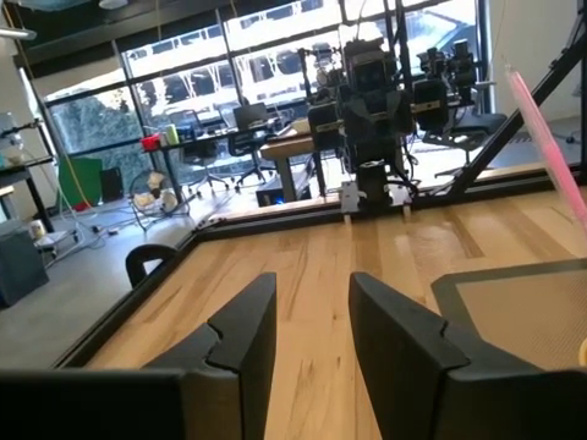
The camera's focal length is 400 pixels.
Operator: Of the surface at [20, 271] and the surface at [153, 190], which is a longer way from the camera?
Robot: surface at [153, 190]
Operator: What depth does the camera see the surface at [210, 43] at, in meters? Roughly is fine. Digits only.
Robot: 4.4
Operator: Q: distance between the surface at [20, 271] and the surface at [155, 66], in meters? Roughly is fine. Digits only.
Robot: 2.7
